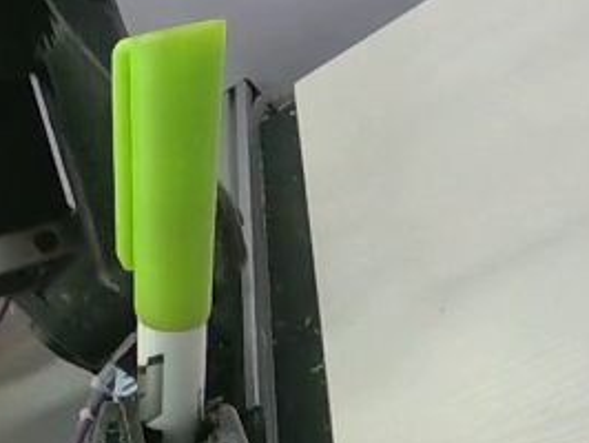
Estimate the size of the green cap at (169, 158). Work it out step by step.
True size: about 4.1 cm
Edge pixels: (169, 29), (169, 331)
Size in pixels = 331 - 29 = 302 px
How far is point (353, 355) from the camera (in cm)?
51.2
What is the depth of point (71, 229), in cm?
21.6
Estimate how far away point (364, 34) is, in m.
0.738
